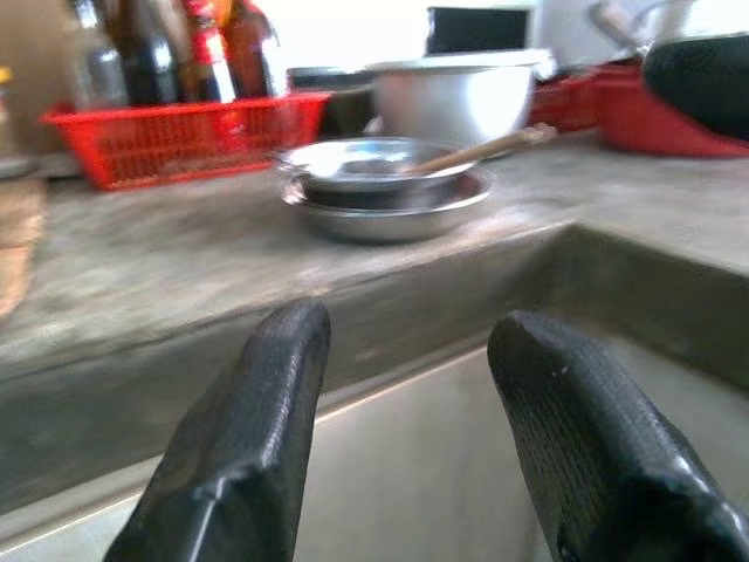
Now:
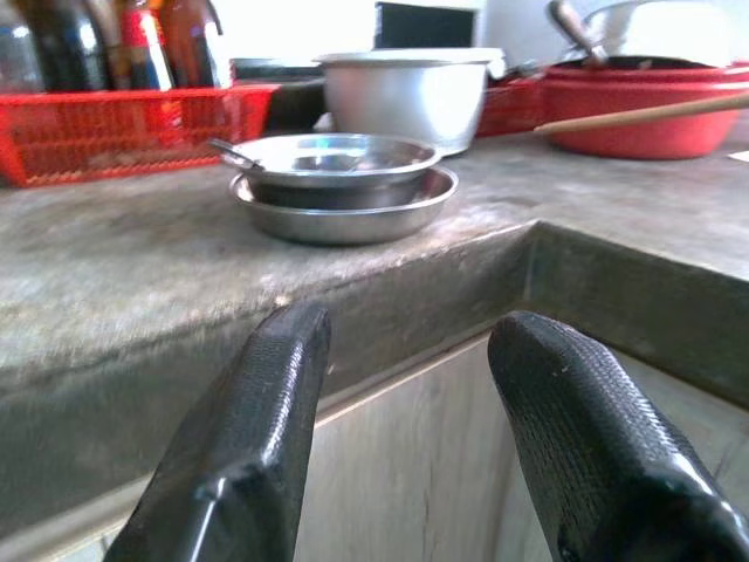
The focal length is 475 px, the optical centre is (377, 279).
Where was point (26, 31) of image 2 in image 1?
[114, 54]
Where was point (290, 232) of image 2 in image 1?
[332, 231]
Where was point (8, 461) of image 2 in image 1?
[96, 415]
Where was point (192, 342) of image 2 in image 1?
[239, 325]
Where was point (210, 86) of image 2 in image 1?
[266, 96]
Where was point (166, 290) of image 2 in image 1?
[220, 281]
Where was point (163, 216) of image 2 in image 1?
[223, 215]
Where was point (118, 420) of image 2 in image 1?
[179, 389]
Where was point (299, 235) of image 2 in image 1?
[339, 234]
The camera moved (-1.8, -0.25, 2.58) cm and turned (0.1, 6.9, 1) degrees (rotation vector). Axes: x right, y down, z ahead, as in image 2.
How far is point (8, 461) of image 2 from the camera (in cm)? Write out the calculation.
Match in image 1: (96, 415)
Lens distortion: small
Corrected for the turn = (96, 415) rotated by (-0.1, -6.9, -1) degrees = (15, 433)
Parallax in y = 433 - 461 = -28 px
Pixels from centre = 433 - 279 = 154 px
Depth = (focal length · move down - pixels from centre · move ahead) / parallax = (475 · (-0.25) - 154 · 2.58) / (-28) = (-118.75 - 397.32) / (-28) = -516.07 / (-28) = 18.4 cm
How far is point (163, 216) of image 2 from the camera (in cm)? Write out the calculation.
Match in image 1: (223, 215)
Lens distortion: small
Corrected for the turn = (223, 215) rotated by (-0.1, -6.9, -1) degrees = (156, 216)
Parallax in x = 156 - 163 = -7 px, too small to triangulate
Depth by eye ≈ 37.6 cm
